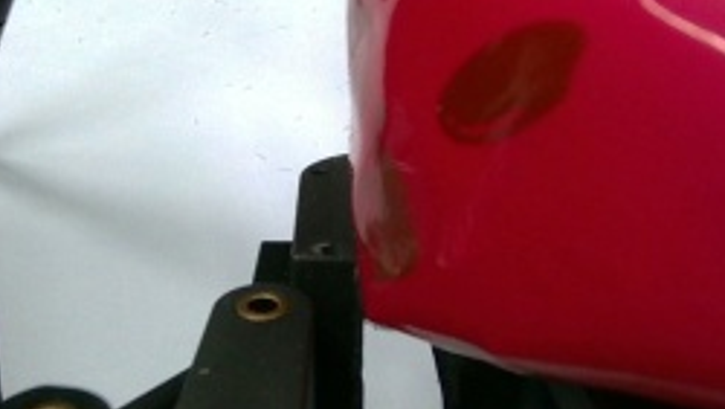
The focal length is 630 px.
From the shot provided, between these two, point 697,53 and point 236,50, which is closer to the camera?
point 697,53

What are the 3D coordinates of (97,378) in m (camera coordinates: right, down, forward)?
(-0.071, 0.046, 0.168)

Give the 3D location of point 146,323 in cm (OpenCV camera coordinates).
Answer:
(-6.2, 3.4, 18.0)

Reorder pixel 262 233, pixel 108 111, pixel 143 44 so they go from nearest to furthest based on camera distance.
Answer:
1. pixel 262 233
2. pixel 108 111
3. pixel 143 44

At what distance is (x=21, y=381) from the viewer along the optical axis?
165 millimetres

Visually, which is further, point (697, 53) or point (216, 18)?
point (216, 18)

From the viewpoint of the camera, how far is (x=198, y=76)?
0.858ft

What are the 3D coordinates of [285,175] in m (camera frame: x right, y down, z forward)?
(-0.028, -0.011, 0.226)

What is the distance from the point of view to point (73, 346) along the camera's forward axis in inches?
6.81

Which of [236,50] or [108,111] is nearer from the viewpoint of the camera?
[108,111]

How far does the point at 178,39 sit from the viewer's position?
0.279 metres

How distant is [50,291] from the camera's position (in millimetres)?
184

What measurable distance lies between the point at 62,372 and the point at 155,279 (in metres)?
0.036

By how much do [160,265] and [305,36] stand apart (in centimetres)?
14.0

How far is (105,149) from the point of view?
0.745 ft

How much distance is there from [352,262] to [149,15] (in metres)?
0.251

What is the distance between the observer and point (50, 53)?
262 millimetres

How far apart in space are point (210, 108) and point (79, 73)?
0.199ft

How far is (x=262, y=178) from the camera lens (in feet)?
0.735

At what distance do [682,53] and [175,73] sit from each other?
0.796 ft

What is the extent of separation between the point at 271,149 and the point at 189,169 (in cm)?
3.1

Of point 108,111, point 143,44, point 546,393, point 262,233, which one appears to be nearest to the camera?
point 546,393

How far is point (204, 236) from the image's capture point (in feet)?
0.668
